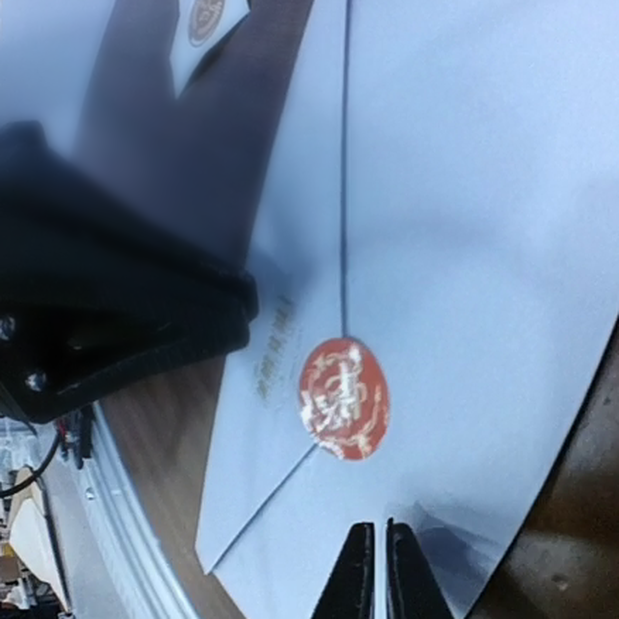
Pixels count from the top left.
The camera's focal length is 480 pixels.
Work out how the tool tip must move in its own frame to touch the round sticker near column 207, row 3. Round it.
left: 8 cm, up: 13 cm, forward: 16 cm
